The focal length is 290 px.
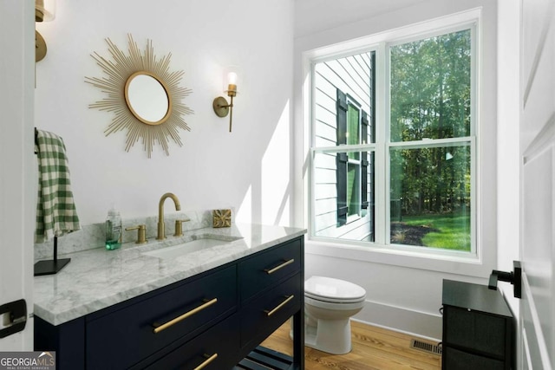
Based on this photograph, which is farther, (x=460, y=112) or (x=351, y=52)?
(x=351, y=52)

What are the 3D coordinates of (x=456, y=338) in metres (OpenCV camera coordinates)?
(1.01, 0.86, 1.63)

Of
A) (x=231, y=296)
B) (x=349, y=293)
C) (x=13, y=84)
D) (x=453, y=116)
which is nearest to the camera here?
(x=13, y=84)

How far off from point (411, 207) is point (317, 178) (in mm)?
918

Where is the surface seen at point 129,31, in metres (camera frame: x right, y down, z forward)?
(-0.77, -0.80, 1.51)

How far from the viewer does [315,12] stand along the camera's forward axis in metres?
2.84

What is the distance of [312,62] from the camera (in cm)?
302

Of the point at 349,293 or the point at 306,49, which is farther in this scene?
the point at 306,49

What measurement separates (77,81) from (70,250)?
75cm

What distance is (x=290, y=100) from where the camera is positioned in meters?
2.95

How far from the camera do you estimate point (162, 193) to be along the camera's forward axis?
168cm

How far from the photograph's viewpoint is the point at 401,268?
242cm

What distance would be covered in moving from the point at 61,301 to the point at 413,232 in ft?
8.22

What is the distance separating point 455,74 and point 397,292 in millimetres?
1863

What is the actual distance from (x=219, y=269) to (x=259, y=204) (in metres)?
1.33

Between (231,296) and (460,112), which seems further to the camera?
(460,112)

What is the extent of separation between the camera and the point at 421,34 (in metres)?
2.49

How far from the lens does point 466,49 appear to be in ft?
7.66

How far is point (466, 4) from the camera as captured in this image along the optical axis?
2184 mm

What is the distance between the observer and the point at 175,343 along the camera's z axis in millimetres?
974

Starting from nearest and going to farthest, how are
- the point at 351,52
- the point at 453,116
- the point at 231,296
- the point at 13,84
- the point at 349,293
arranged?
1. the point at 13,84
2. the point at 231,296
3. the point at 349,293
4. the point at 453,116
5. the point at 351,52

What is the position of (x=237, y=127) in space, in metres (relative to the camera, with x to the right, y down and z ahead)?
(-0.31, -0.44, 2.24)

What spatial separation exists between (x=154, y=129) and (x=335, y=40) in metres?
1.94
